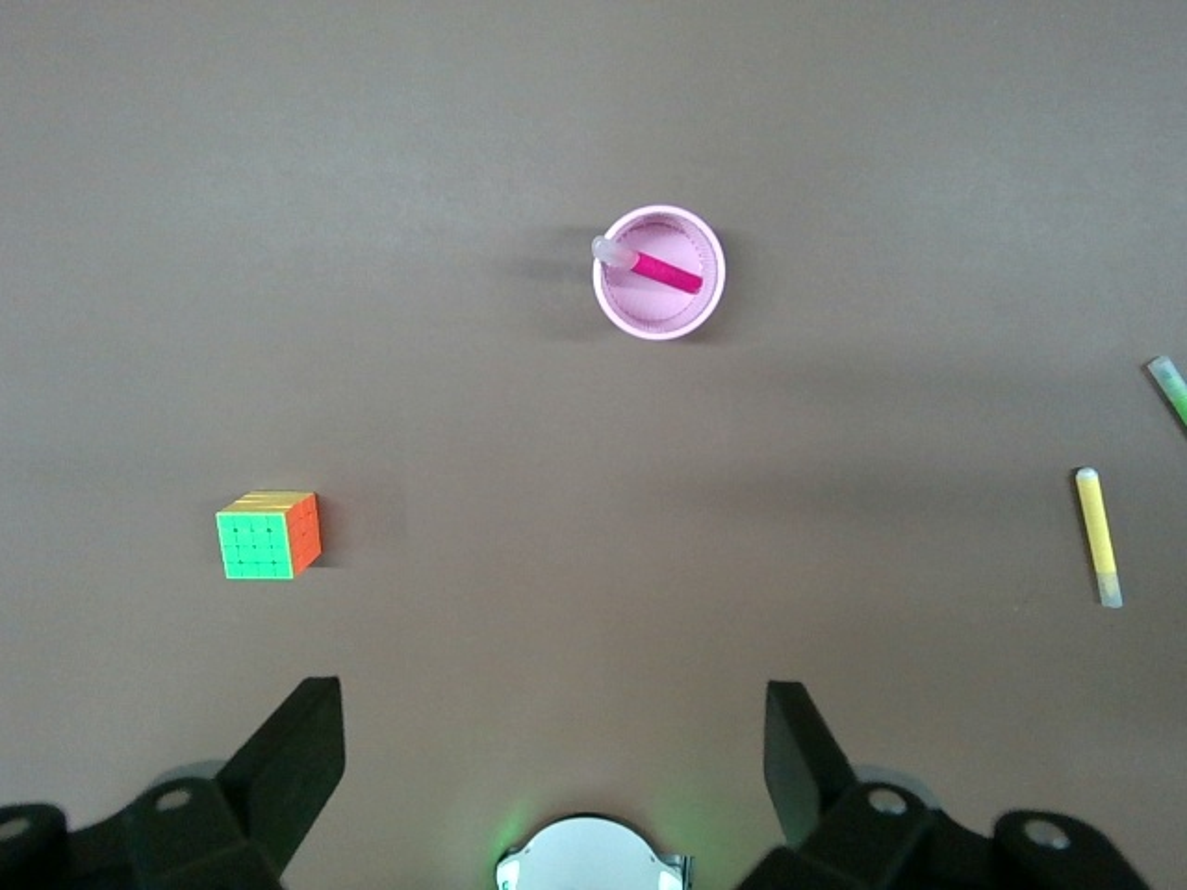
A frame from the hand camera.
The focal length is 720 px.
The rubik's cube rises 0.06 m from the work surface.
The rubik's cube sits 0.59 m from the camera.
